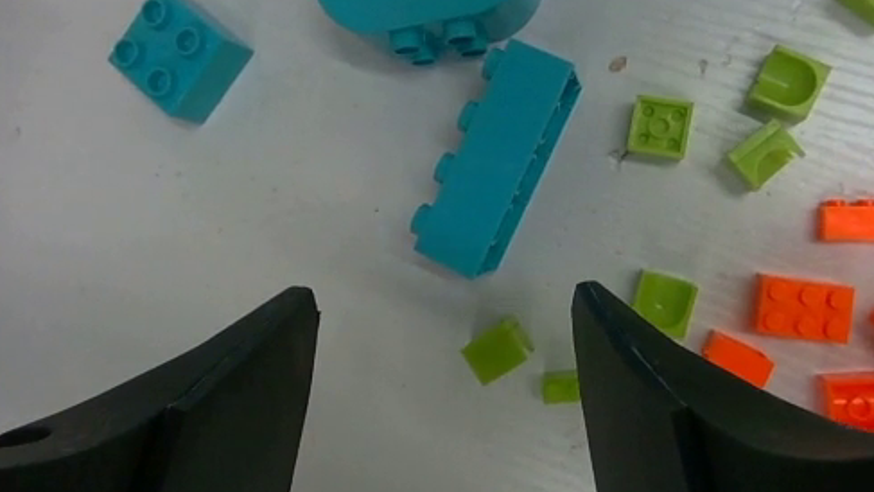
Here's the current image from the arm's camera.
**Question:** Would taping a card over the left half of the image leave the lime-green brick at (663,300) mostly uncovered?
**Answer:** yes

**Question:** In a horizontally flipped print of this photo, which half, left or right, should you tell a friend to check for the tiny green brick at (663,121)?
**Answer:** left

